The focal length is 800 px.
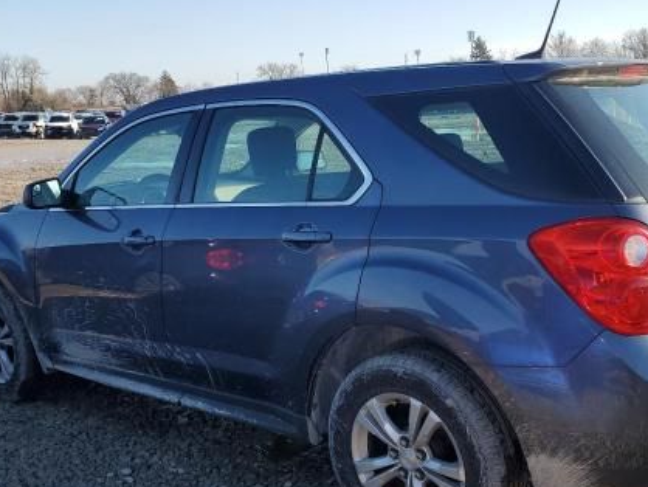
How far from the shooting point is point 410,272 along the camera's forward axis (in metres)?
2.75

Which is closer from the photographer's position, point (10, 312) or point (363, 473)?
point (363, 473)

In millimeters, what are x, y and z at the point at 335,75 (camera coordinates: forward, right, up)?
(3252, 49, 675)

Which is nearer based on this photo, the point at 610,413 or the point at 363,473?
the point at 610,413

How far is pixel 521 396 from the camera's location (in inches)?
98.5

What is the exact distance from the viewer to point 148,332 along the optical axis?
12.6ft

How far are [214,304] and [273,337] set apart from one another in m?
0.36

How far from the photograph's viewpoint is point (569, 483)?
8.23 ft

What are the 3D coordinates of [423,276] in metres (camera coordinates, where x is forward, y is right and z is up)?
(2.71, 0.34, -0.11)

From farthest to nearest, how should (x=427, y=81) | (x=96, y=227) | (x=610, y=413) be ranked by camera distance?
(x=96, y=227)
(x=427, y=81)
(x=610, y=413)

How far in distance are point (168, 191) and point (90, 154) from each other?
2.53 feet

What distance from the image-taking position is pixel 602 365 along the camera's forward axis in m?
2.37

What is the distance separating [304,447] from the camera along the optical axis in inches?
156

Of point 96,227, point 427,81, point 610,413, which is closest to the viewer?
point 610,413

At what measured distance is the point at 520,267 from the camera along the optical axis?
2505mm

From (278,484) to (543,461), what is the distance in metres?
1.44

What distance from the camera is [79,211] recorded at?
14.0ft

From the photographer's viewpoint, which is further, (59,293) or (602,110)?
(59,293)

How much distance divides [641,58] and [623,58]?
90mm

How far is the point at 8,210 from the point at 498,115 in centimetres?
327

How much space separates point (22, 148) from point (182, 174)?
140 feet

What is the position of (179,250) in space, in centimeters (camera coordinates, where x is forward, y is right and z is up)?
(360, -64, -3)

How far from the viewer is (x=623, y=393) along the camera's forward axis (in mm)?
2355
